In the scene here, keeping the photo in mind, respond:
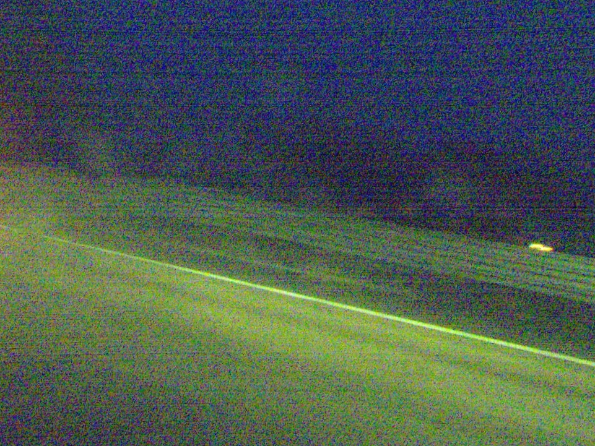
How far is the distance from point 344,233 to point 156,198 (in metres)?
5.16

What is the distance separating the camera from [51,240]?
12292 millimetres

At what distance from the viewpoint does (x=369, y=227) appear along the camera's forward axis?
12.6 m

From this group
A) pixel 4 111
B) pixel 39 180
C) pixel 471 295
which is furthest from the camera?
pixel 4 111

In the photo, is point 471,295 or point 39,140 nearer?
point 471,295

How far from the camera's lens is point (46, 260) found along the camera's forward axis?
969cm

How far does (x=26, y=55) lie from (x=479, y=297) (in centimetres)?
3869

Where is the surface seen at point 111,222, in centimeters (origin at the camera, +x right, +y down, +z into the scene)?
(-490, -1, 1579)

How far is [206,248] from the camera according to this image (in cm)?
1402

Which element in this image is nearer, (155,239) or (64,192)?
(155,239)

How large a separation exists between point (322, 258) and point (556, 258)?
444 centimetres

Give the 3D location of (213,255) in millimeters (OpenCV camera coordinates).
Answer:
(-1903, 705, 13776)

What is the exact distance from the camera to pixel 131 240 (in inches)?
584

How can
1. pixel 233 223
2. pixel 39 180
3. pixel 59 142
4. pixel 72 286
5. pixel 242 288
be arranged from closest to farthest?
pixel 72 286 → pixel 242 288 → pixel 233 223 → pixel 39 180 → pixel 59 142

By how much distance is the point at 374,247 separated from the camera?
41.1 feet

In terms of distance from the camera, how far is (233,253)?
13802mm

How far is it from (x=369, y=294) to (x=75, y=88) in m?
38.2

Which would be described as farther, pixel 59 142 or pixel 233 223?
pixel 59 142

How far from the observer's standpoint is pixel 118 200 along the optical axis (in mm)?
15771

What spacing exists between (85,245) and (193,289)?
13.0ft

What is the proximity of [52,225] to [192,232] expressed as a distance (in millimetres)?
4470

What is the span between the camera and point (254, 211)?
1383cm

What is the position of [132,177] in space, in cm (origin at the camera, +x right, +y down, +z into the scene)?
(-481, -125, 1736)
